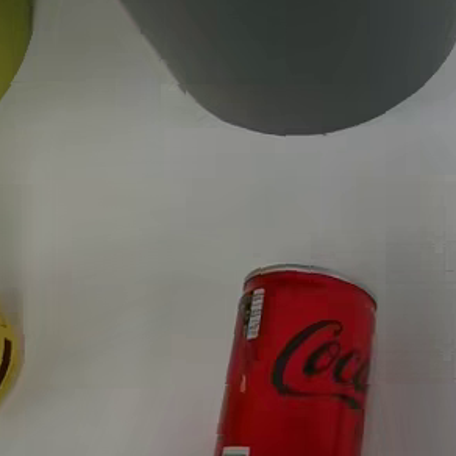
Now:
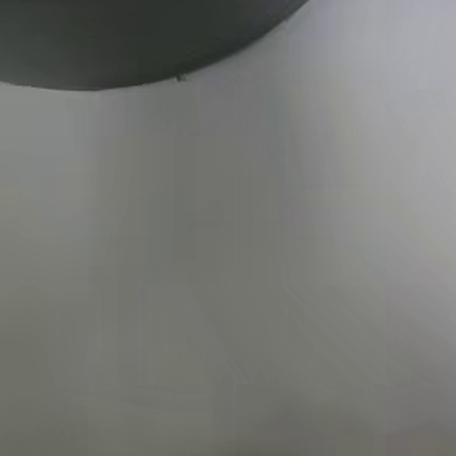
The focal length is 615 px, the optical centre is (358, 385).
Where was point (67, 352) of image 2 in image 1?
[239, 245]
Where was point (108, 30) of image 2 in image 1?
[294, 104]
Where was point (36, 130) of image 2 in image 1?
[254, 152]
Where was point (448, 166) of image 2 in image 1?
[446, 186]
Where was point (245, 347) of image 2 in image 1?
[323, 256]
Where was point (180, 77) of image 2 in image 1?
[325, 133]
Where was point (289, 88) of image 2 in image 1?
[373, 145]
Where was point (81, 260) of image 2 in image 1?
[257, 207]
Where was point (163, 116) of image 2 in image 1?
[311, 151]
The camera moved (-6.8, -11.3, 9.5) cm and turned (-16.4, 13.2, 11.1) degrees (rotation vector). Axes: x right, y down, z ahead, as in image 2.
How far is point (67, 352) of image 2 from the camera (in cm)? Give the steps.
In image 1: (239, 245)
Lens distortion: small
With the camera's turn undone = (239, 245) rotated by (16.4, -13.2, -11.1) degrees = (7, 67)
Parallax in y = 67 − 352 = -285 px
Pixels from centre = 67 − 385 = -318 px
Depth = (focal length × move down − pixels from centre × move ahead) ÷ parallax = (615 × (-11.3) − (-318) × 9.5) ÷ (-285) = (-6949.5 − (-3021)) ÷ (-285) = -3928.5 ÷ (-285) = 13.8 cm
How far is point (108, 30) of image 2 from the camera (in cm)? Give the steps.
In image 1: (294, 104)
Lens distortion: too large to triangulate
Depth ≈ 11.4 cm
